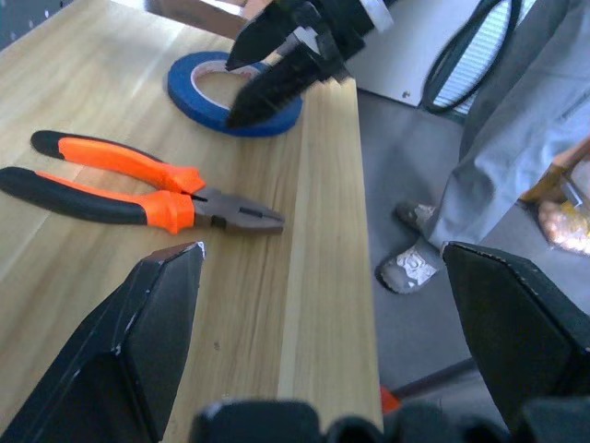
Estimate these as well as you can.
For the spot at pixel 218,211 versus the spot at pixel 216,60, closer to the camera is the spot at pixel 218,211.
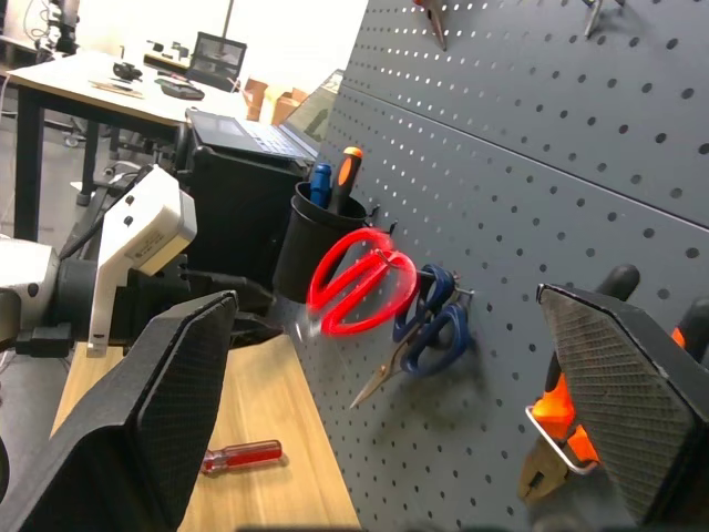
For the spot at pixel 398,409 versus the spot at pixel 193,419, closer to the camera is the spot at pixel 193,419.
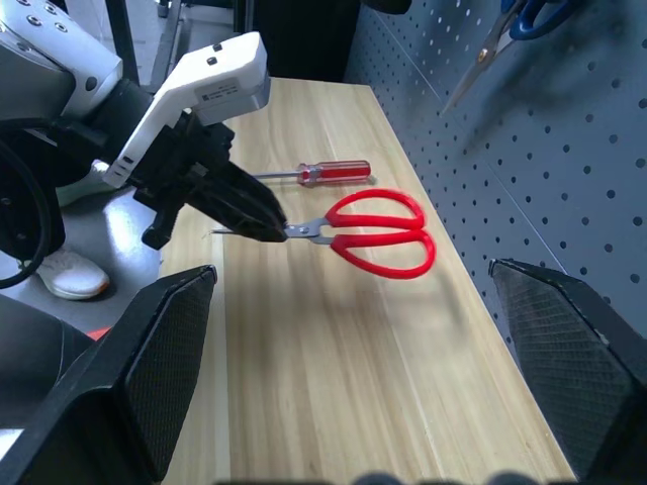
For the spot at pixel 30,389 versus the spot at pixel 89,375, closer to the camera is the spot at pixel 89,375.
